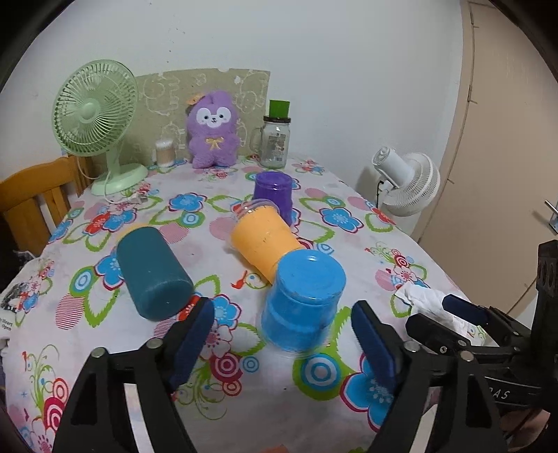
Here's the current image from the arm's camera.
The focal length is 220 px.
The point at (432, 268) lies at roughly 297 millimetres from the camera.
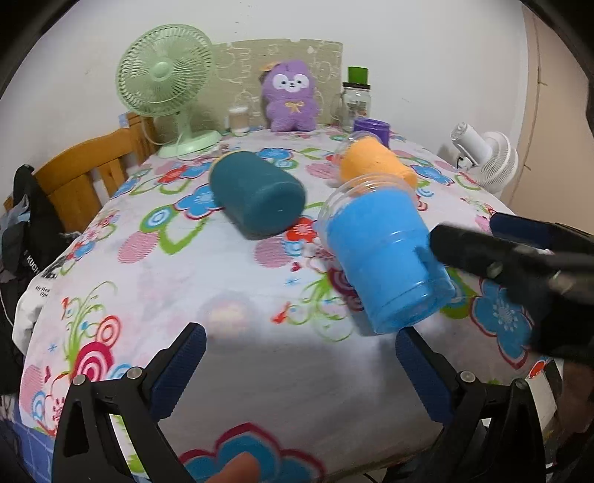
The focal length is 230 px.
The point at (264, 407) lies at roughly 103 millimetres from the camera.
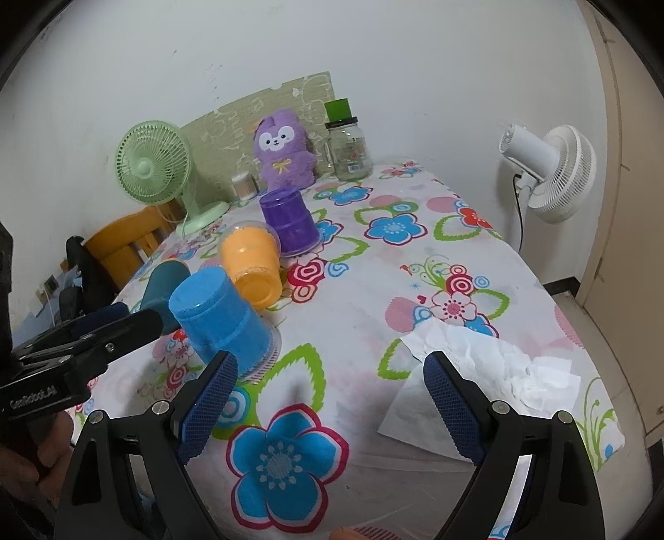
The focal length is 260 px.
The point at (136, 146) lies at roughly 398 millimetres from the camera.
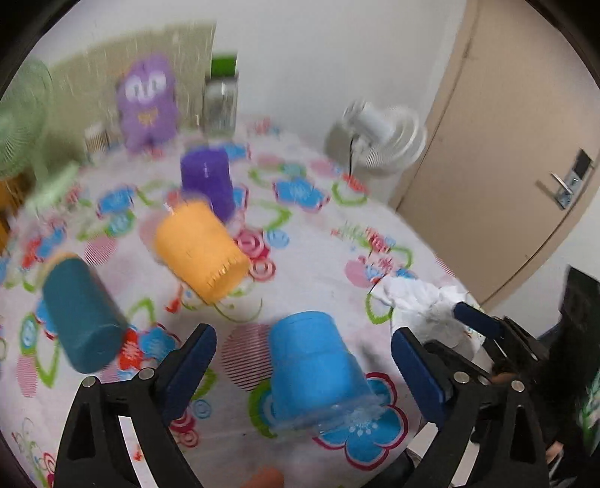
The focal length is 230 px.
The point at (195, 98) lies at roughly 427 millimetres from the camera.
